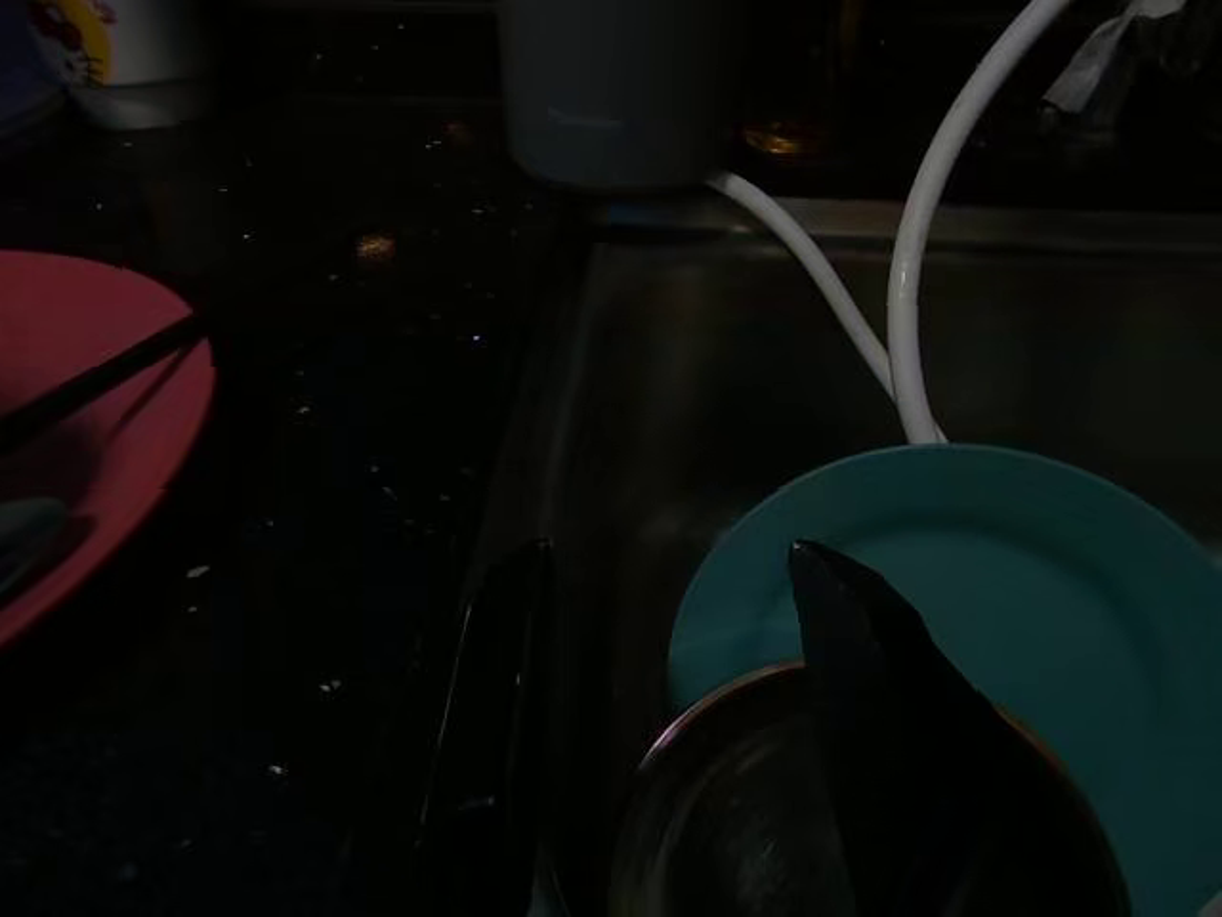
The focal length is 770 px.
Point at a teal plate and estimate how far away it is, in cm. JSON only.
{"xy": [1072, 600], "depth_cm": 27.2}
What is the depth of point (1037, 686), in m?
0.273
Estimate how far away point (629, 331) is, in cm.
36.1
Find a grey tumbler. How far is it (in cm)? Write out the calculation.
Location: (617, 85)
Endpoints: (506, 95), (728, 95)
Apparent span = 728 - 506 = 222 px
Real span ~ 10.6 cm
Depth = focal length * real span / apparent span = 770 * 10.6 / 222 = 36.8 cm
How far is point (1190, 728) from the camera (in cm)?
25.2
